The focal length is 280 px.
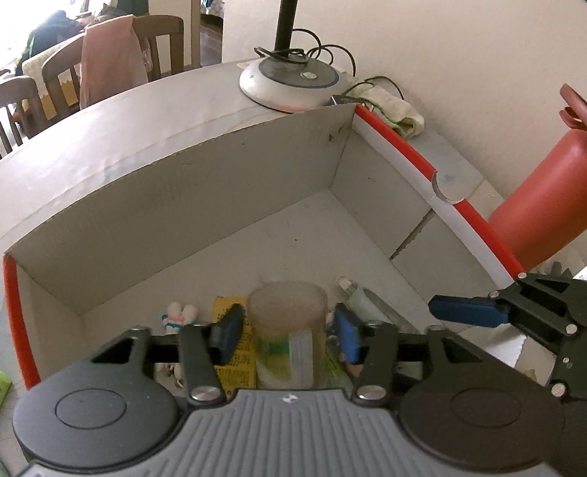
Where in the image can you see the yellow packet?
[235, 353]

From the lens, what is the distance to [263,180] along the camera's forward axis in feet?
0.713

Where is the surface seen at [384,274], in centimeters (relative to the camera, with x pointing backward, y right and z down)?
(-25.1, 8.4, 3.3)

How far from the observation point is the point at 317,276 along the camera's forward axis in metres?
0.240

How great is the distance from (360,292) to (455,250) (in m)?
0.079

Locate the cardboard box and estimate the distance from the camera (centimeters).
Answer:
(202, 202), 19.1 centimeters

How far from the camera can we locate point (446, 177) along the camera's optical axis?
1.164ft

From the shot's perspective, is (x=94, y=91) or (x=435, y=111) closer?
(x=435, y=111)

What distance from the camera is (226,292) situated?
0.717 feet

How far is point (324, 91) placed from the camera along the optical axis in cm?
36.1

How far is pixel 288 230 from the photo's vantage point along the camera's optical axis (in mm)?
258

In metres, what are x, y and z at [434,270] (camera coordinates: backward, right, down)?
(-0.215, 0.118, 0.027)

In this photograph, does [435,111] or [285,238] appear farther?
[435,111]

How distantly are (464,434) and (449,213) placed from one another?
16.8 centimetres

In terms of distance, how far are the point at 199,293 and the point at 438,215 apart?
193 mm

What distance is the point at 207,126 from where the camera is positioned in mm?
328

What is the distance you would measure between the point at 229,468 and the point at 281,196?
22.8 cm

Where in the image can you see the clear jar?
[288,330]

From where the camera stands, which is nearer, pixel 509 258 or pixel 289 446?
pixel 289 446

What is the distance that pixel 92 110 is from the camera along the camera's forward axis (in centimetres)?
32.2
